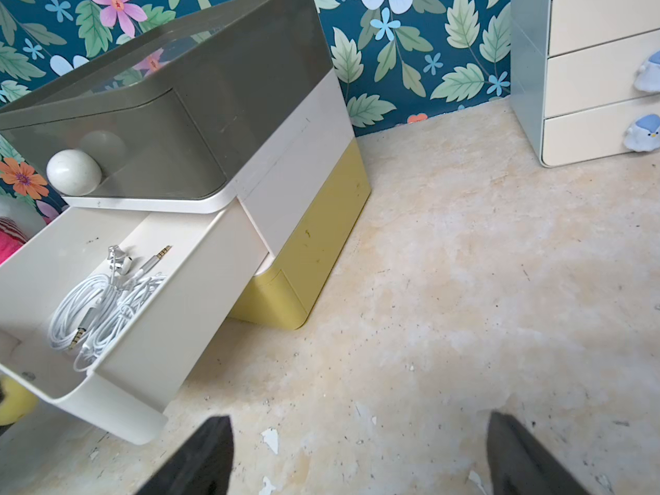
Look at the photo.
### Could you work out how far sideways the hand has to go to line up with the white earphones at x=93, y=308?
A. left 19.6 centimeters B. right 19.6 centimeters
A

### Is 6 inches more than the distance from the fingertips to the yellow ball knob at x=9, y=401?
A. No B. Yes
A

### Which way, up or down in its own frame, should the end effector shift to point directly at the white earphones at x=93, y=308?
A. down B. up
A

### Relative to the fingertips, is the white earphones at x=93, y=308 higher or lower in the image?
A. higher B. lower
A

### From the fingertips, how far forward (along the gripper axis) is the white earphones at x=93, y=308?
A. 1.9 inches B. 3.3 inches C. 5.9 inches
C

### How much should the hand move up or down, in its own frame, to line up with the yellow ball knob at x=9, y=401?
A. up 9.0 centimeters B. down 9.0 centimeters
B

